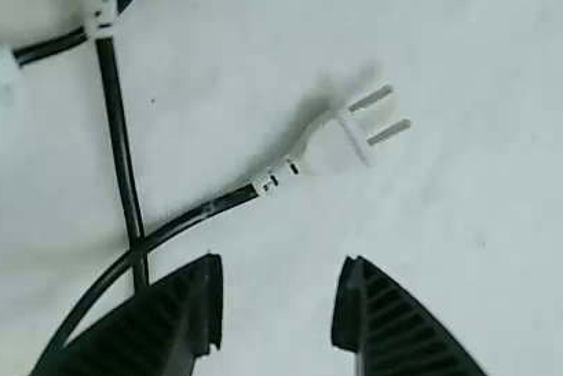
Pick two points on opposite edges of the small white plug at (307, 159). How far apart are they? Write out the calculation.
Real span ≈ 5.0 cm
Opposite edges: (254, 188), (388, 117)
Apparent span = √((388 - 254)² + (188 - 117)²) = 152 px
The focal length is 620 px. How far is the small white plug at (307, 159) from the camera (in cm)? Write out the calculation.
Distance = focal length × real span / apparent span = 620 × 5.0 / 152 = 20.4 cm
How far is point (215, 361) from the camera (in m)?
0.225
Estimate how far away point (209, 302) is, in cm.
12.7
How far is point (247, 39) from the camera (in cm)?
19.3
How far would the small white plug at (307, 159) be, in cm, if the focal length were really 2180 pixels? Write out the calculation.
Distance = focal length × real span / apparent span = 2180 × 5.0 / 152 = 71.7 cm
